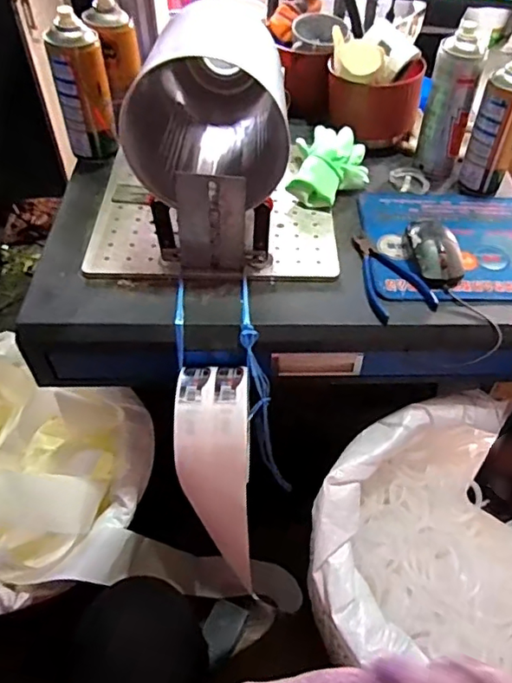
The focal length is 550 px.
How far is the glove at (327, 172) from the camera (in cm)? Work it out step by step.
Edge pixels: (322, 125), (322, 210)
Real size parallel to the image plane: about 11.9 cm
Size in pixels = 210 - 125 = 85 px
Distance from the camera = focal length * real size / size in pixels = 550 * 11.9 / 85 = 77.0 cm
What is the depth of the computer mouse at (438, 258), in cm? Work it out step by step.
Edge pixels: (424, 219), (447, 288)
Real size parallel to the image plane: about 9.2 cm
Size in pixels = sqrt((447 - 424)^2 + (288 - 219)^2) = 73 px
Distance from the camera = focal length * real size / size in pixels = 550 * 9.2 / 73 = 69.3 cm
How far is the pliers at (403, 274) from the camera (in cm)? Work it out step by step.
Edge pixels: (361, 236), (386, 325)
Real size parallel to the image plane: about 11.4 cm
Size in pixels = sqrt((386 - 361)^2 + (325 - 236)^2) = 92 px
Distance from the camera = focal length * real size / size in pixels = 550 * 11.4 / 92 = 68.2 cm
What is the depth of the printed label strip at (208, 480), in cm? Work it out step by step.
Edge pixels: (242, 367), (247, 594)
Real size parallel to the image plane: about 24.5 cm
Size in pixels = sqrt((247 - 242)^2 + (594 - 367)^2) = 227 px
Distance from the camera = focal length * real size / size in pixels = 550 * 24.5 / 227 = 59.4 cm
